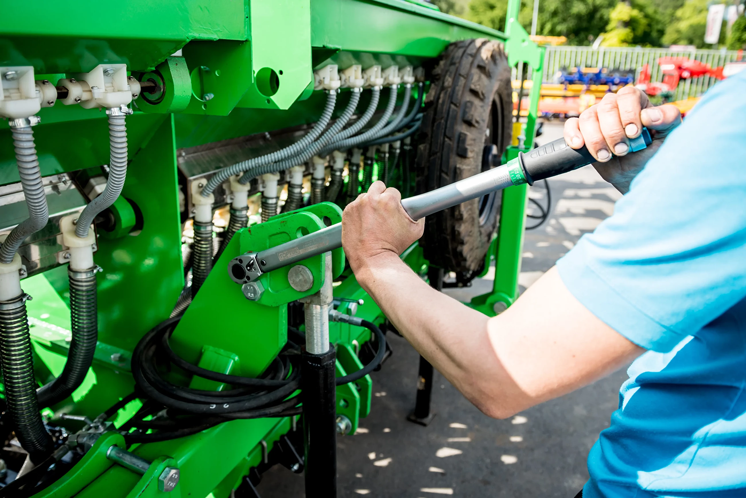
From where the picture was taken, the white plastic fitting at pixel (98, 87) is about 1.38 metres away.
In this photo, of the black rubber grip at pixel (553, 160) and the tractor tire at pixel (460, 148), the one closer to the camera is the black rubber grip.
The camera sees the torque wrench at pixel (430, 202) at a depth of 1.36 metres.
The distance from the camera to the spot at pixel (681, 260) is 1.00 metres.
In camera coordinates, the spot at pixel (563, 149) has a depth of 1.32 metres.
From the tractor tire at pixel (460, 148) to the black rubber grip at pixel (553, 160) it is 1.09 metres.
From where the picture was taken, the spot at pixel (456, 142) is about 2.40 metres away.
